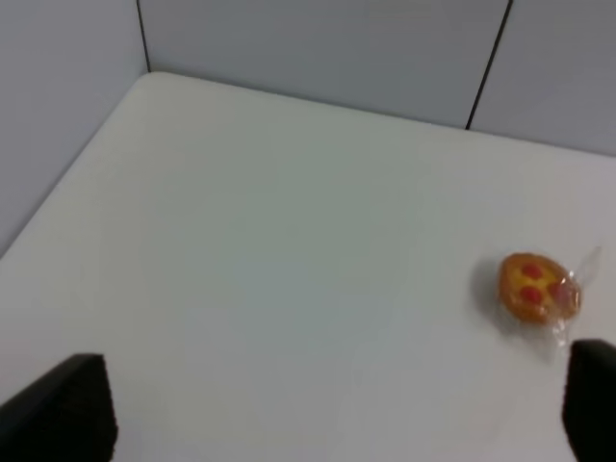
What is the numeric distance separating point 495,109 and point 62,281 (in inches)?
18.27

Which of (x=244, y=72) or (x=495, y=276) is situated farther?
(x=244, y=72)

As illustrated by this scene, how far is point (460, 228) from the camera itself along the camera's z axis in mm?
556

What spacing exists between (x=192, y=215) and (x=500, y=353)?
0.287m

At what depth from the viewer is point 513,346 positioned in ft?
1.530

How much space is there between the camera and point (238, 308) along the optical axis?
46.2 centimetres

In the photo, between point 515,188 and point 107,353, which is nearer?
point 107,353

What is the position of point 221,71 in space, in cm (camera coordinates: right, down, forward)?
(-10.4, -18.5, 66.7)

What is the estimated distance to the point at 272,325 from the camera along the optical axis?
17.90 inches

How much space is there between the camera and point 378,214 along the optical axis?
0.557 metres

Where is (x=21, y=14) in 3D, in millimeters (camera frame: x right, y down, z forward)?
(-228, -171, 459)

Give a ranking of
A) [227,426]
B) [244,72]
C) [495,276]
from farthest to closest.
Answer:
[244,72], [495,276], [227,426]

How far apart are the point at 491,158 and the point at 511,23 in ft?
0.456

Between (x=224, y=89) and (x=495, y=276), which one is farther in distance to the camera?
(x=224, y=89)

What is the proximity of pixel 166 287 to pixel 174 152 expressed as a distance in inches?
6.75

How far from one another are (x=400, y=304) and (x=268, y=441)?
0.160 meters

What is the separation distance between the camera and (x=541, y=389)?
0.443 meters

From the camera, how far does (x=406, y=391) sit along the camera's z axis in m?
0.428

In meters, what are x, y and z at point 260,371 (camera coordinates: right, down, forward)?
(-0.039, 0.099, 0.426)

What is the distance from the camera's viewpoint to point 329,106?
26.38 inches

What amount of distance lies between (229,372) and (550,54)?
17.15 inches

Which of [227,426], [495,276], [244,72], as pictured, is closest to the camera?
[227,426]

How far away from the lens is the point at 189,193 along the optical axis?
547 mm
